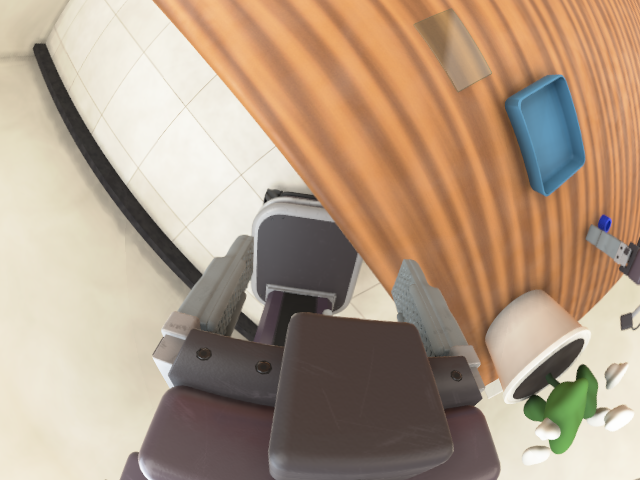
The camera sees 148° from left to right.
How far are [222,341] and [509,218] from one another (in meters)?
0.32

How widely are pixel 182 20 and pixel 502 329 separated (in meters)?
0.57

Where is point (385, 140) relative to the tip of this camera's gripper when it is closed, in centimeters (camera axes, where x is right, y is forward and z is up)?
(5.7, 5.8, 11.1)

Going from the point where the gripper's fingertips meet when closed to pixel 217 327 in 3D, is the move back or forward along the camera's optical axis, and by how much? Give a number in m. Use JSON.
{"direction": "back", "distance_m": 0.062}

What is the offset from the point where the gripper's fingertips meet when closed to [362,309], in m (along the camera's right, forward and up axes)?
(0.223, 1.119, -0.355)

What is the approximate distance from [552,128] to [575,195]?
0.396 ft

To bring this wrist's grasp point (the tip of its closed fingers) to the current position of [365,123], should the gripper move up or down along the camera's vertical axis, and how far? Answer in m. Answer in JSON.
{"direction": "up", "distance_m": 0.124}

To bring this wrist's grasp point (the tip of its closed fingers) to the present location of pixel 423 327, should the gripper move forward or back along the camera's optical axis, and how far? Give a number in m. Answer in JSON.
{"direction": "back", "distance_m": 0.047}

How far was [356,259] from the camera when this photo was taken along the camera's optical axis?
0.85 m

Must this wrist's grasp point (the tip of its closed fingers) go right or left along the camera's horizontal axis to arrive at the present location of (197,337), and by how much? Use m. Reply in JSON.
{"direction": "left", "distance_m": 0.042}

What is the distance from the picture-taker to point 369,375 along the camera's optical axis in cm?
4.1

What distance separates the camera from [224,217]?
1058 mm

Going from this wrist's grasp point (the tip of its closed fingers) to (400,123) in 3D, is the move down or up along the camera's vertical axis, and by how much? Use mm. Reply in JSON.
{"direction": "up", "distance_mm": 126}

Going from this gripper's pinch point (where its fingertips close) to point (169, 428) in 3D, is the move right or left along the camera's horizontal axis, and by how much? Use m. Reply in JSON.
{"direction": "left", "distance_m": 0.039}

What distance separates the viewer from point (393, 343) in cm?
4.9

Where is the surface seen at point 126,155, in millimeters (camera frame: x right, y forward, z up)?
(-958, 915, 419)

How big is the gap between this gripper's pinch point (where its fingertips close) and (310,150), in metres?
0.12

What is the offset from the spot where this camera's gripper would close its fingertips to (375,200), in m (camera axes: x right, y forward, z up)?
(0.051, 0.085, 0.057)

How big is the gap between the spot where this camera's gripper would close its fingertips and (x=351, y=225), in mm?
107

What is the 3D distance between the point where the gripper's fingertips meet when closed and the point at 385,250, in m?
0.13
